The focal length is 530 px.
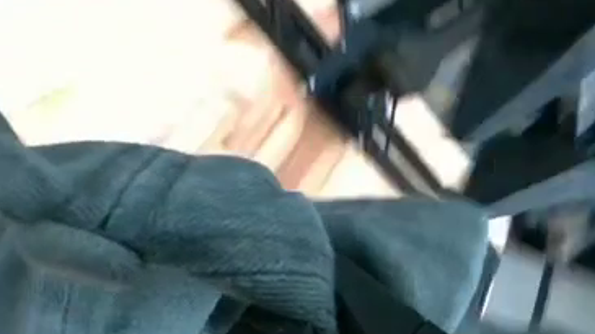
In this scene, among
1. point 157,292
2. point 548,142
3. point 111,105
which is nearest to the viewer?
point 157,292

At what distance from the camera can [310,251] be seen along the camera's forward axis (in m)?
0.089

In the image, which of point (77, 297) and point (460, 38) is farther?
point (460, 38)

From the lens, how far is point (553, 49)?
7.14 inches

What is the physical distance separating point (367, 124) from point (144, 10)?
0.348 metres

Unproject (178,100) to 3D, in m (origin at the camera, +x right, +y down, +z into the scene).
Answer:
(-0.138, -0.077, 0.608)

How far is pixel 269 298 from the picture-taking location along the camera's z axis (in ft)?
0.263

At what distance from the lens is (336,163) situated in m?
0.741

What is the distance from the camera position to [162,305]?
0.100 m

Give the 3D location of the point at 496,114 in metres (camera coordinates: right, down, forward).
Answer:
(0.061, -0.016, 0.167)

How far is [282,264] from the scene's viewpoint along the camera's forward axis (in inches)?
3.41

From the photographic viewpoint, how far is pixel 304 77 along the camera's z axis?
74.7 cm

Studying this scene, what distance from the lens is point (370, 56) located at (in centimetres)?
70.7

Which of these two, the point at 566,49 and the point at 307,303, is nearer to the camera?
the point at 307,303

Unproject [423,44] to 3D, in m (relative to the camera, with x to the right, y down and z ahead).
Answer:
(0.151, -0.148, 0.654)

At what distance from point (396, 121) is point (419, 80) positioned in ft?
0.558

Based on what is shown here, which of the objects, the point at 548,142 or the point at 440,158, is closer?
the point at 548,142

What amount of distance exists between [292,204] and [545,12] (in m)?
0.145

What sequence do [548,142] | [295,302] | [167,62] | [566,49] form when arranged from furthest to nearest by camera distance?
[167,62]
[548,142]
[566,49]
[295,302]

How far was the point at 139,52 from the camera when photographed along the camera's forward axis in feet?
1.952

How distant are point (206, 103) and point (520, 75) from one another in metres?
0.494

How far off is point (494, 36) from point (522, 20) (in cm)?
1.2

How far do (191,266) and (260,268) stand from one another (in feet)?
0.058
